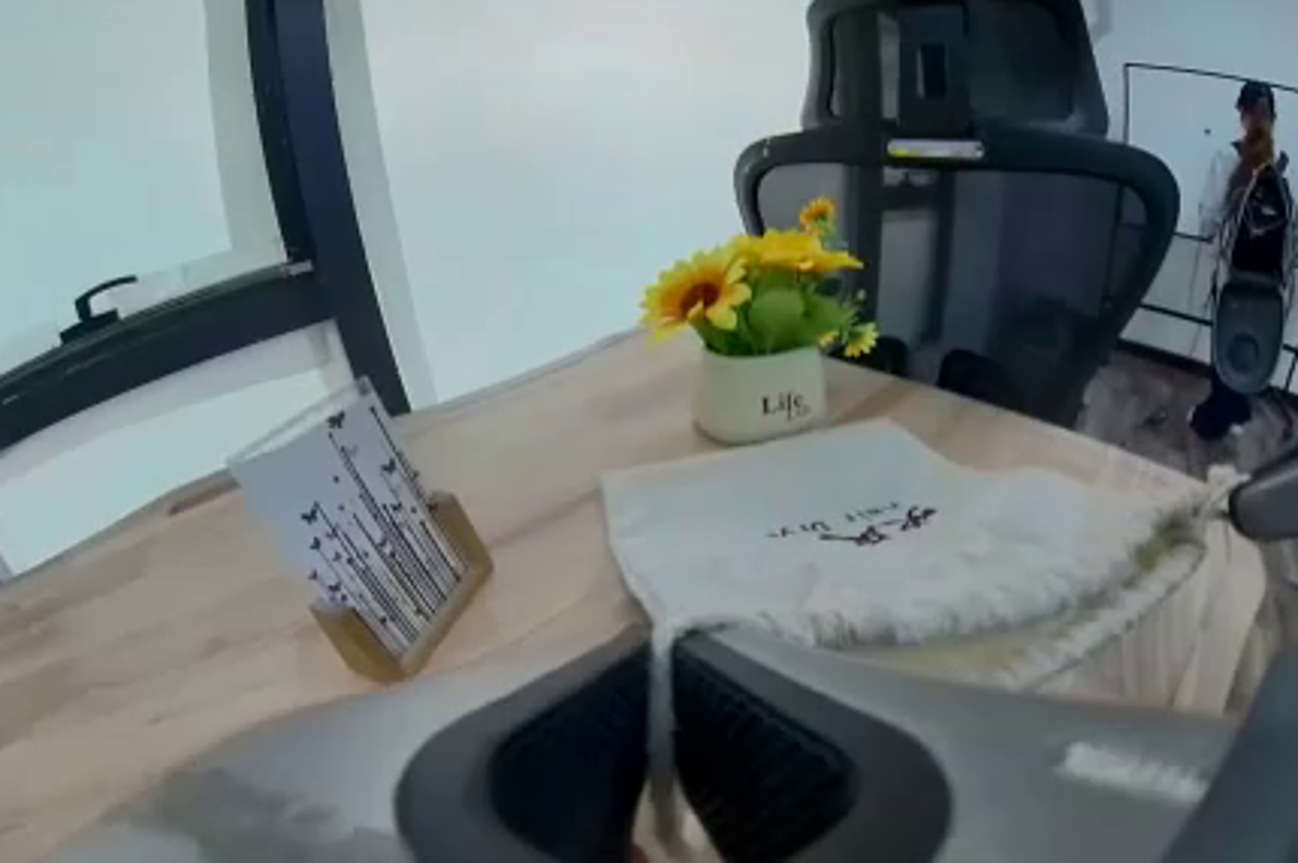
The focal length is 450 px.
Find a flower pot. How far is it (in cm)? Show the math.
Position in the image: (774, 393)
Edges: (695, 397), (821, 393)
Size in the image = sqrt((821 - 695)^2 + (397 - 393)^2) = 126 px
Actual size: about 11.2 cm
Distance from the camera = focal length * actual size / size in the image = 450 * 11.2 / 126 = 40.0 cm
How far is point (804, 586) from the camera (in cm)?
22.8
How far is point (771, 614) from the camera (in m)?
0.210
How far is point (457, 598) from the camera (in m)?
0.255
